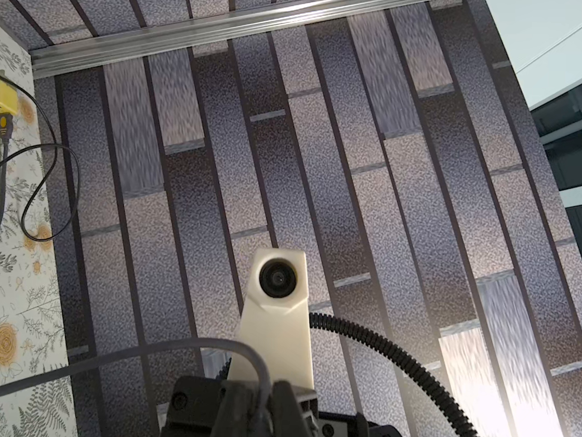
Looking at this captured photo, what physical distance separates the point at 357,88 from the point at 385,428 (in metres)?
0.629

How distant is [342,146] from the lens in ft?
2.282

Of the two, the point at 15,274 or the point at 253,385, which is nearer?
the point at 253,385

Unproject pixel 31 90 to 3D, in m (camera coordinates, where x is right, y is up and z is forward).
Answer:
(-0.439, 0.202, 0.538)

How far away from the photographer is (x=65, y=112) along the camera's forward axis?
2.067 ft

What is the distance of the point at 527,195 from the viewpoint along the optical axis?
731 millimetres

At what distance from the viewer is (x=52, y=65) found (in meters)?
0.615

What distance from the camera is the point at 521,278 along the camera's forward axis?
0.709 m

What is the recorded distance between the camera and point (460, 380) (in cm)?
67.1

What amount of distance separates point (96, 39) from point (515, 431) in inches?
39.99

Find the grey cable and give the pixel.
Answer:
(83, 366)

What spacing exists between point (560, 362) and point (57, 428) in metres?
0.840

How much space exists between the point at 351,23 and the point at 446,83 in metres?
0.228

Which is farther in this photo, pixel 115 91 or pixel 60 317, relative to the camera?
pixel 115 91

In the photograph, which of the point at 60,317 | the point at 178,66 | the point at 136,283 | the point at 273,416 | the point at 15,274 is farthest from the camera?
the point at 178,66

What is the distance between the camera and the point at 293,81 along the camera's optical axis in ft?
2.298

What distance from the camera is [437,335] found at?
67.3 centimetres

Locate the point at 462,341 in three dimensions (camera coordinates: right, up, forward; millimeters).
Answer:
(301, -203, 678)
